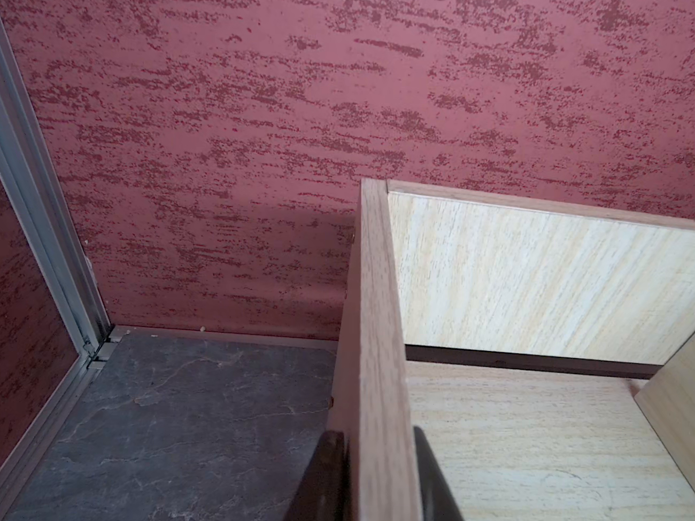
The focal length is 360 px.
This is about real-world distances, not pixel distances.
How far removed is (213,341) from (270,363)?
8.9cm

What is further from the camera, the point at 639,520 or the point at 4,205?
the point at 4,205

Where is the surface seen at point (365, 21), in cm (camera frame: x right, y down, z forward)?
(1.8, -20.4, 31.8)

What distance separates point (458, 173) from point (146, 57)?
33.5cm

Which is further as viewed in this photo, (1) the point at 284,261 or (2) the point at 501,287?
(1) the point at 284,261

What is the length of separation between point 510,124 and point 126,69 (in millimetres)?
387

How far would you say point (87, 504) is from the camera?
0.375m

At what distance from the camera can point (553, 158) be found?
391 mm

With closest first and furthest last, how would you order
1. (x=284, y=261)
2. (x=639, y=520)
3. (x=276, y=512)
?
(x=639, y=520), (x=276, y=512), (x=284, y=261)

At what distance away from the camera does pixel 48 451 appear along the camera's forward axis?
40.9 centimetres

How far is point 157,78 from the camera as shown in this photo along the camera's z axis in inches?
14.02

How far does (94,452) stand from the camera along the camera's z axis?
1.345 feet

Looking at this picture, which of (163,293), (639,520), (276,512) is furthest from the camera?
(163,293)

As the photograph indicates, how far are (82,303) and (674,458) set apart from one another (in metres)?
0.603

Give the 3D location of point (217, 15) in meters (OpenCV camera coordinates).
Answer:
(-0.115, -0.206, 0.322)

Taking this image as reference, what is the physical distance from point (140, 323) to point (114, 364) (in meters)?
0.083

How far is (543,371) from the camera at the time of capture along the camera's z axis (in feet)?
0.745

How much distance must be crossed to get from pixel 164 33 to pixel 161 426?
0.388 meters

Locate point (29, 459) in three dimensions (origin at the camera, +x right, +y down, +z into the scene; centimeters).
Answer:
(-33.2, 19.5, 41.4)

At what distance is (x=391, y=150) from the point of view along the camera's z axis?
0.391m

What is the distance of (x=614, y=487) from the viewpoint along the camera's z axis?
17.8 centimetres

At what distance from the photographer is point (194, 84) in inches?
14.10

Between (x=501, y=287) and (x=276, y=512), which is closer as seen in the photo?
(x=501, y=287)
